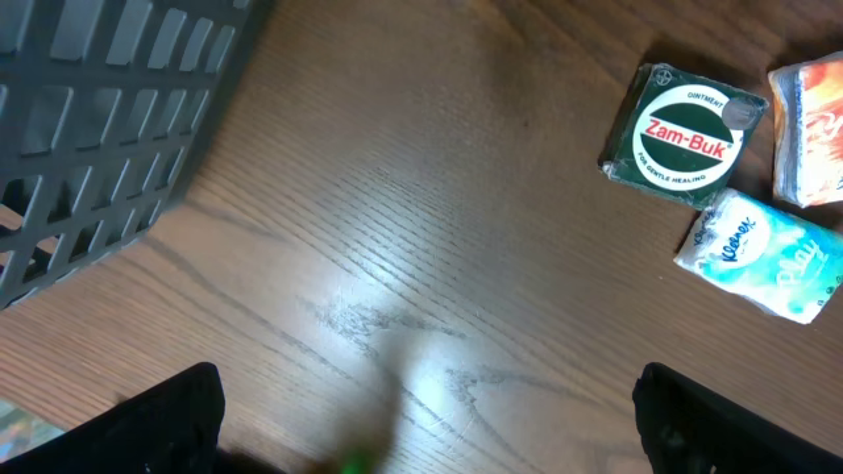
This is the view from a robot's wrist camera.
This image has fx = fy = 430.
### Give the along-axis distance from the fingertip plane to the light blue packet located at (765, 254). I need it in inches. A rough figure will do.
5 inches.

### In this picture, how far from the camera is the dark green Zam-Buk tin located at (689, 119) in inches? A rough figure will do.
9 inches.

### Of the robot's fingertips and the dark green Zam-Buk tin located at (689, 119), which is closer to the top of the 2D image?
The dark green Zam-Buk tin located at (689, 119).

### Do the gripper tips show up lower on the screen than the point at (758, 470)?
No.

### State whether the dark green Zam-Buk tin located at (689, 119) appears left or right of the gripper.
Right.

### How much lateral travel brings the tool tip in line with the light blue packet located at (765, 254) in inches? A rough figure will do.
Right: 7 inches.

